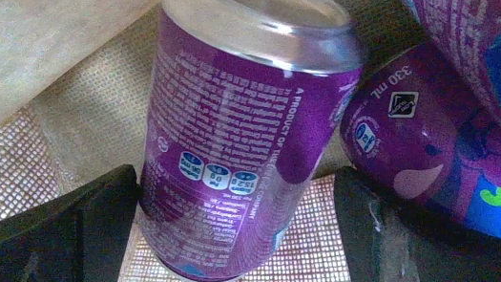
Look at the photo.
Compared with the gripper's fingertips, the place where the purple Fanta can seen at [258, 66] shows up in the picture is higher.
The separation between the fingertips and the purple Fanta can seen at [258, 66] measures 69 mm.
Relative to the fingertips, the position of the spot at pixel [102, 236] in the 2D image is lower.
